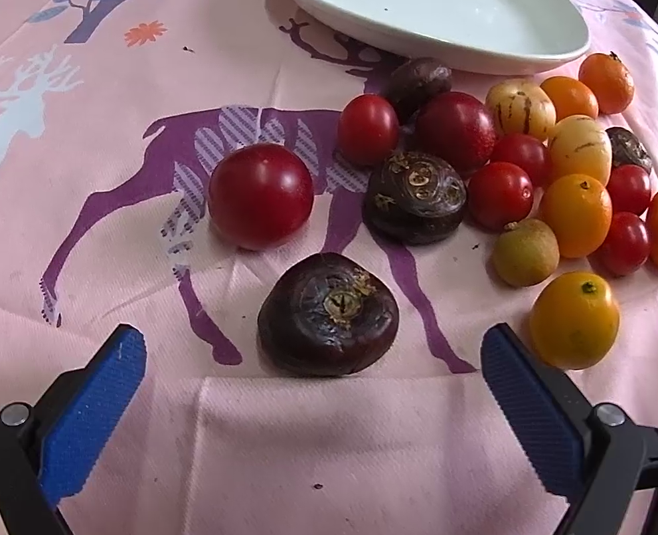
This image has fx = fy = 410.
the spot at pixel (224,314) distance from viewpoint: 149 mm.
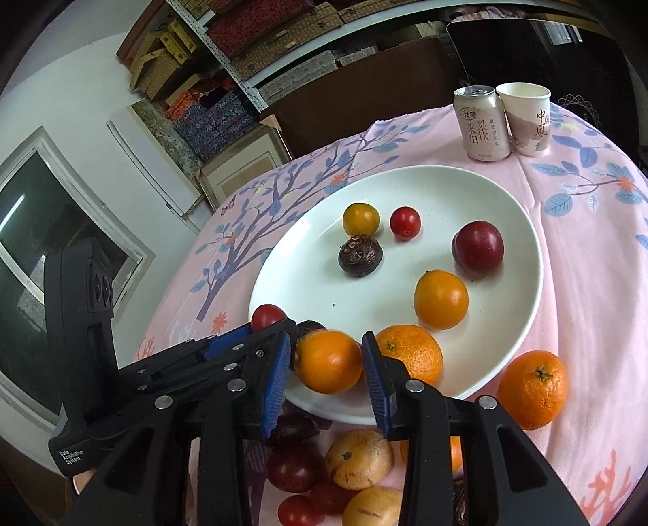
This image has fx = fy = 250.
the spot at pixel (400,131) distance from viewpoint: 385 mm.
